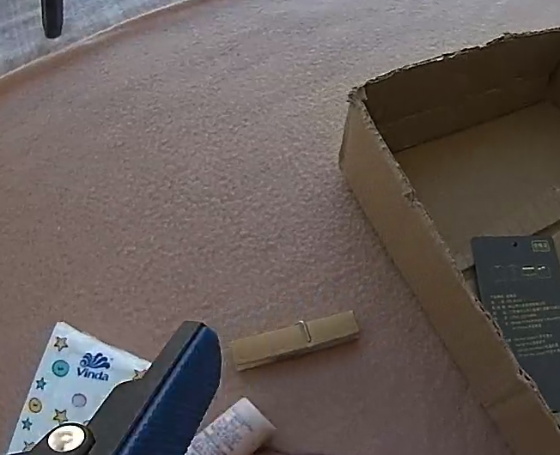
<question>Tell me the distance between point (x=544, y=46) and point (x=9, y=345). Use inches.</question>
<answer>13.4 inches</answer>
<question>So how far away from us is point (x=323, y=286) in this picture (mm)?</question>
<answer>261 millimeters</answer>
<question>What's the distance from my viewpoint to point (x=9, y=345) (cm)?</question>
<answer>24.4 centimeters</answer>
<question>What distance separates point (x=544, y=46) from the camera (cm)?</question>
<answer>26.9 centimeters</answer>
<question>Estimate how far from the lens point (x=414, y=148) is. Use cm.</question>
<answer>29.2 centimeters</answer>
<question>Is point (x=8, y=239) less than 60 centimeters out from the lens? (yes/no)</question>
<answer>Yes</answer>
